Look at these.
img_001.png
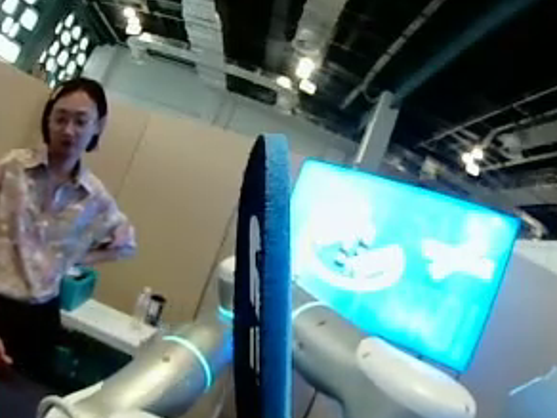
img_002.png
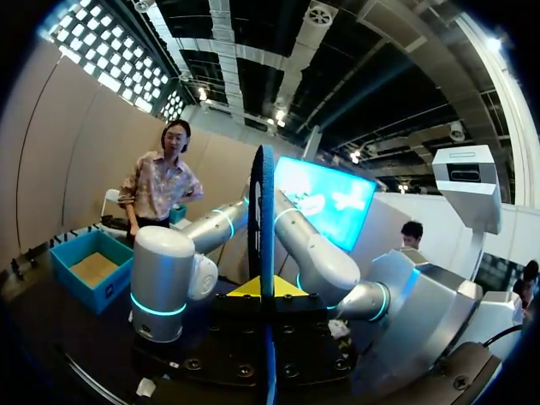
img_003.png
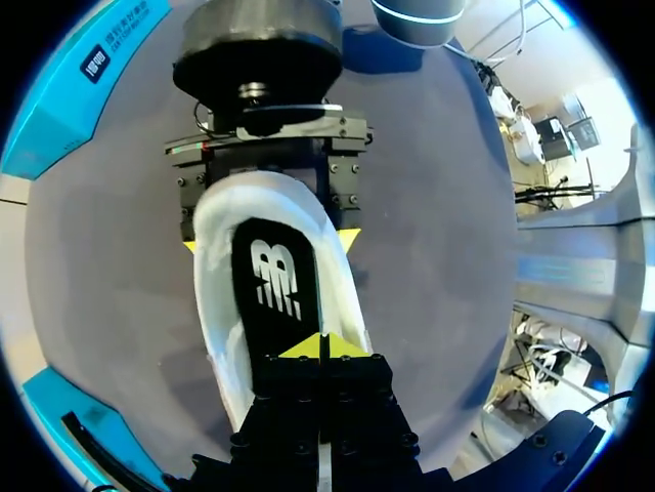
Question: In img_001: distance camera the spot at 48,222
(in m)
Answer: The depth is 1.08 m.

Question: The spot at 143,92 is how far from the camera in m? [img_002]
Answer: 4.57 m, roughly.

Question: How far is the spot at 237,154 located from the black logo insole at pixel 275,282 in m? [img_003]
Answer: Just about 0.12 m.

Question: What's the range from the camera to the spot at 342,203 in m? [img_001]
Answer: Around 1.80 m.

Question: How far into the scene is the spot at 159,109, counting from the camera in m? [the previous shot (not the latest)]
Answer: Its depth is about 5.89 m.

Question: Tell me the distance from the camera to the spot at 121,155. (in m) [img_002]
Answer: About 1.79 m.

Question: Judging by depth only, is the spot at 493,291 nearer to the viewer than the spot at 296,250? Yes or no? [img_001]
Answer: yes

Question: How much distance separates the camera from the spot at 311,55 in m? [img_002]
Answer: About 2.99 m from the camera.

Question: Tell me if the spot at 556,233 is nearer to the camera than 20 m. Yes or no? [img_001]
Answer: yes

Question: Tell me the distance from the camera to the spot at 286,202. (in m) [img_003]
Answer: That's 0.07 m.

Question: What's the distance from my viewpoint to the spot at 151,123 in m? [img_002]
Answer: That's 2.12 m.

